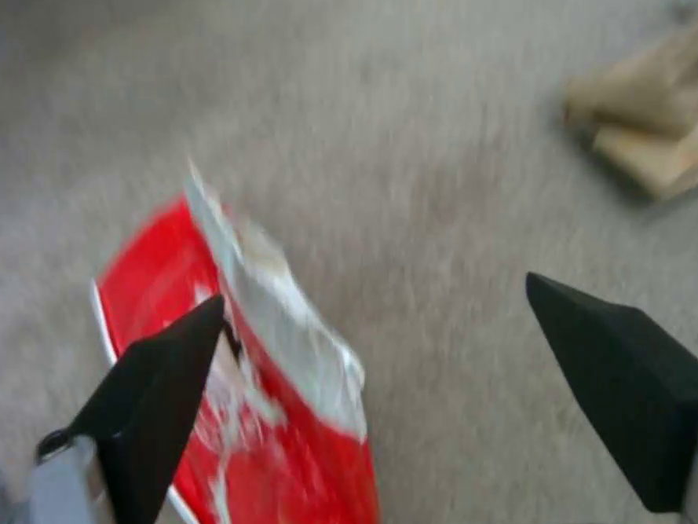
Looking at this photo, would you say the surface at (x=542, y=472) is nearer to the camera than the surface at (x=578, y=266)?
yes
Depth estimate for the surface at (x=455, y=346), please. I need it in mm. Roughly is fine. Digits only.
195
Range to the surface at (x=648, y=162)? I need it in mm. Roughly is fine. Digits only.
208
